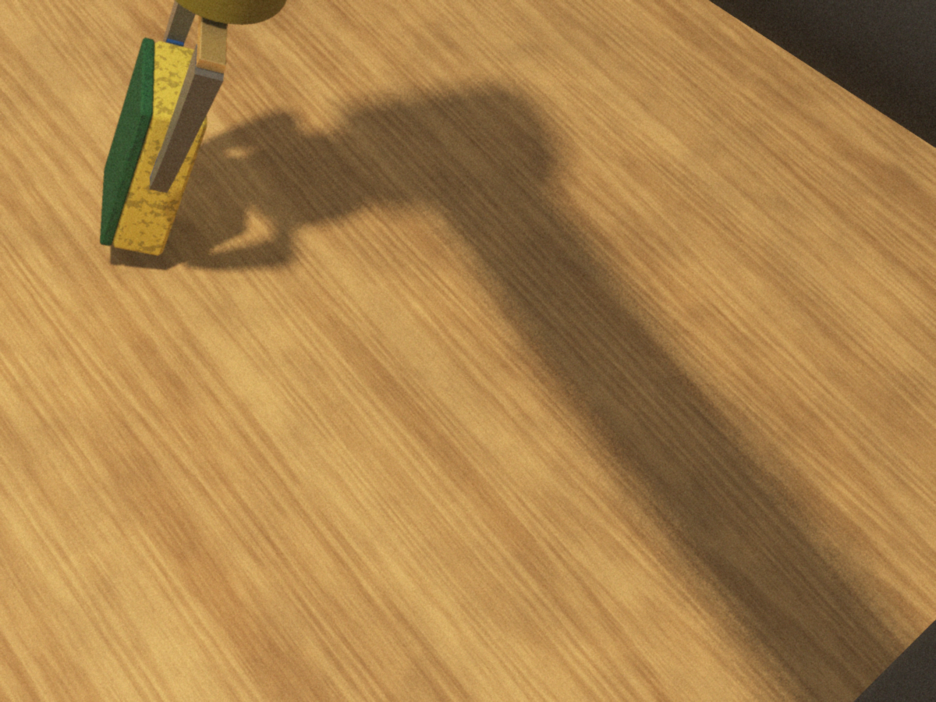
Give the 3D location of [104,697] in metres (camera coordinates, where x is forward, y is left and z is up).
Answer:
(0.601, 0.153, -0.146)

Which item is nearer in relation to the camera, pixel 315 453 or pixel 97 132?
pixel 315 453

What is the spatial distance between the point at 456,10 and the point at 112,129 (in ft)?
0.880

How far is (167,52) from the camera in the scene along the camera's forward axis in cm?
71.6

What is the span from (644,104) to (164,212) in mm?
365

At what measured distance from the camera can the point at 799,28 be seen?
26.9 centimetres

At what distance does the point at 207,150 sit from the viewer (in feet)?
2.738

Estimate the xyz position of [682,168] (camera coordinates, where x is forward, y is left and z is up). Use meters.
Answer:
(0.914, -0.137, 0.117)

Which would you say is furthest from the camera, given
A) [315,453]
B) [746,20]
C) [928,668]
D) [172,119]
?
[315,453]

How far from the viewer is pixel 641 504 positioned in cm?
72.8

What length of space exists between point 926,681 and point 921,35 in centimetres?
11.9

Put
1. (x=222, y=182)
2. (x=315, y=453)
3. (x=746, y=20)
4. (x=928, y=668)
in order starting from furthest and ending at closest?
(x=222, y=182) → (x=315, y=453) → (x=746, y=20) → (x=928, y=668)

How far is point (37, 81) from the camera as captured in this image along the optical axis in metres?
0.843

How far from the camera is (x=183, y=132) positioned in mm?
649

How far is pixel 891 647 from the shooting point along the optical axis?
702 mm

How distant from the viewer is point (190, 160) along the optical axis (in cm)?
70.5

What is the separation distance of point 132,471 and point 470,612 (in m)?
0.174

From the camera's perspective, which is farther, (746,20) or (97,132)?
(97,132)

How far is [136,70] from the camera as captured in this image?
722mm

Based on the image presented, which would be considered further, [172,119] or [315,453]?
[315,453]

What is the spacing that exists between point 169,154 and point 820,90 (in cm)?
52.3

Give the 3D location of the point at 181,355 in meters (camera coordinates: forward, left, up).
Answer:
(0.730, 0.147, -0.002)
